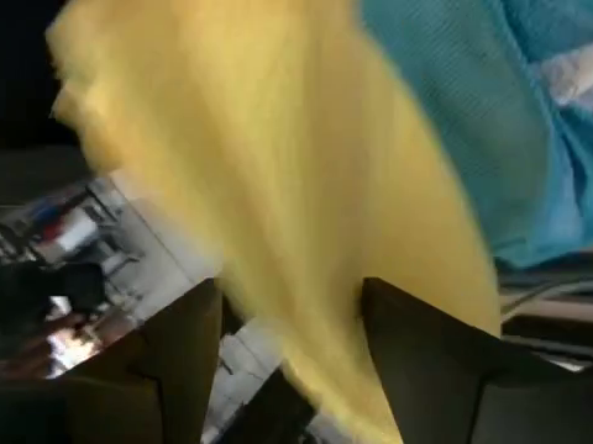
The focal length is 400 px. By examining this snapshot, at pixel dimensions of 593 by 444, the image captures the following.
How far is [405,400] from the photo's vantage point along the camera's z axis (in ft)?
0.287

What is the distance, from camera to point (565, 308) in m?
0.239

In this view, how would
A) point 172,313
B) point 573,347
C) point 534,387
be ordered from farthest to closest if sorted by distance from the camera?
point 573,347 → point 172,313 → point 534,387

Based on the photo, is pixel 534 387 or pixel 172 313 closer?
pixel 534 387

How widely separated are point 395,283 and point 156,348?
0.255ft

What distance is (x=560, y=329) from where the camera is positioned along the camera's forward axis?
0.816 ft

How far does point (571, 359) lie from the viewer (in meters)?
0.251

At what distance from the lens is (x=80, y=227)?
383.9cm

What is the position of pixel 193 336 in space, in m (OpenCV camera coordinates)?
(-0.021, 0.023, 0.078)

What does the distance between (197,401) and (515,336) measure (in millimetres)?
250

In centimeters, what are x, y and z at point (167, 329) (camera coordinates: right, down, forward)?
(-2.4, 2.0, 7.2)

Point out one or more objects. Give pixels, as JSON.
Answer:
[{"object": "yellow towel", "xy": [276, 173]}, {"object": "blue towel", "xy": [498, 136]}]

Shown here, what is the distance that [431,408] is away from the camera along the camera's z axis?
78 mm

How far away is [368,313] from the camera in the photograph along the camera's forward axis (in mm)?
107

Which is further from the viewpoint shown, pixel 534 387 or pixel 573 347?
pixel 573 347

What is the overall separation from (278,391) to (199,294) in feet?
0.670

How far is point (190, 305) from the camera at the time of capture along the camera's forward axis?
85mm
